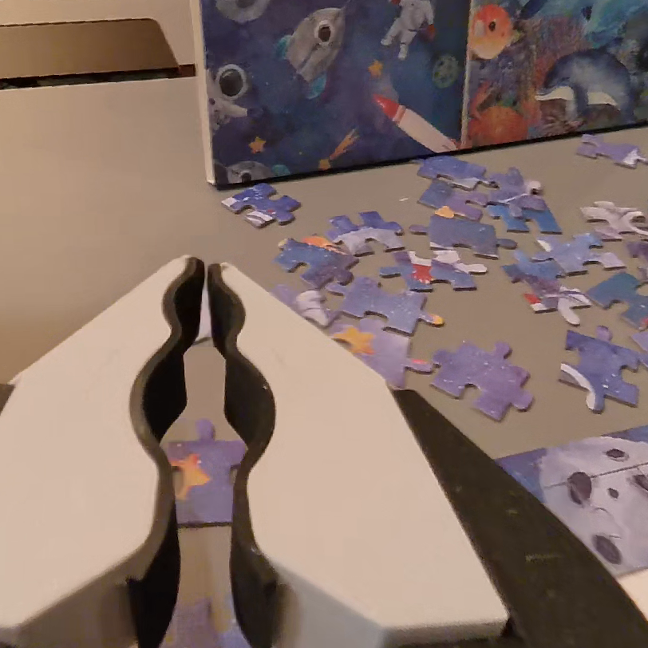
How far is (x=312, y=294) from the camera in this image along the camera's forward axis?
28.2 cm

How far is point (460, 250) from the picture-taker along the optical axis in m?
0.322

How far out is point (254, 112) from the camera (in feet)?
1.060

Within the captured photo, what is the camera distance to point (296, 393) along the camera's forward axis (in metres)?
0.096

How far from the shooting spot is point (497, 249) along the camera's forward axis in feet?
1.070

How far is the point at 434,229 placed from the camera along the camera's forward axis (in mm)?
332

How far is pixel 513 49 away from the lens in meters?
0.380

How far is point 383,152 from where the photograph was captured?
36.7cm

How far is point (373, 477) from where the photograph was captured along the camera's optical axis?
0.083m

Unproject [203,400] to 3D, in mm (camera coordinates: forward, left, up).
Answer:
(232, 46, -28)
